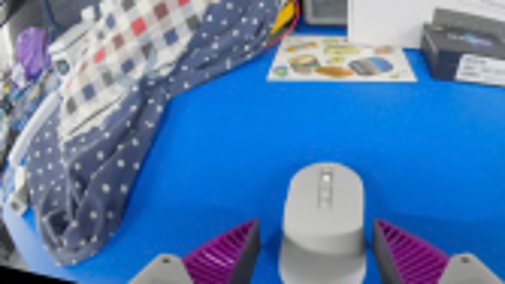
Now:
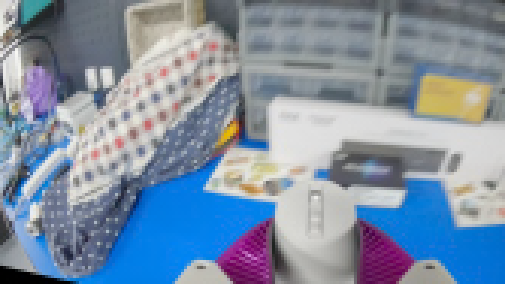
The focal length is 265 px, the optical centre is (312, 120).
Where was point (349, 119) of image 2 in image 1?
out of view
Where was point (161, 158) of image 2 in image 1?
[200, 46]
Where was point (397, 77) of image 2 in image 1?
out of view
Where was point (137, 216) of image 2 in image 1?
[167, 133]
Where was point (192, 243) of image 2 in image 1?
[270, 149]
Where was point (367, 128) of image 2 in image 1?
out of view
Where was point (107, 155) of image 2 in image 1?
[119, 50]
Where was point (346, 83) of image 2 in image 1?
out of view
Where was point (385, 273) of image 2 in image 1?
on the gripper
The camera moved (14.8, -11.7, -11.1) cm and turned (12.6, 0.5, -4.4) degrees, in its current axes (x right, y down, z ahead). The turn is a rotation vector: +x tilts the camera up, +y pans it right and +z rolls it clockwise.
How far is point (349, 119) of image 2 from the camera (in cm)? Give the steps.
Match in image 1: out of view, so can't triangulate
Estimated depth ≈ 48.5 cm
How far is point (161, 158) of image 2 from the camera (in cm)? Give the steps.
Match in image 1: (200, 46)
Lens distortion: too large to triangulate
Estimated depth ≈ 47.0 cm
